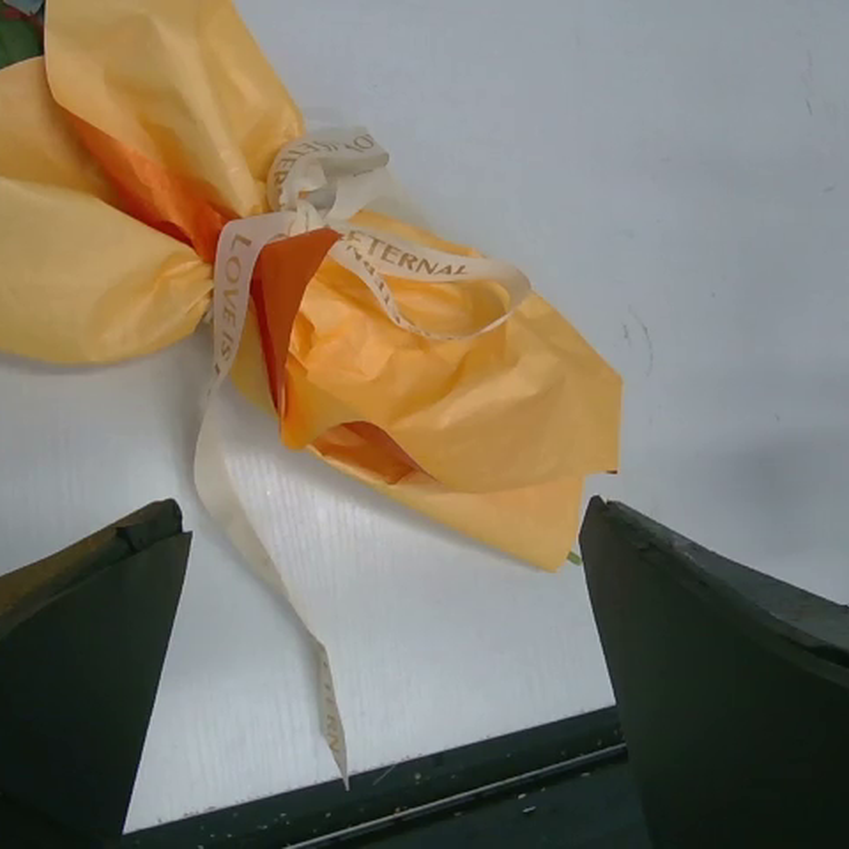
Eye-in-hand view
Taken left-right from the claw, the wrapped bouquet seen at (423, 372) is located 1.7 centimeters to the right.
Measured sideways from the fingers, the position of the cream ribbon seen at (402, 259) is 0.6 centimeters to the right.
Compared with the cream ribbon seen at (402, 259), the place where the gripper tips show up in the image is lower.
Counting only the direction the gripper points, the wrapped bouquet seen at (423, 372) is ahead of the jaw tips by 16.9 centimeters.
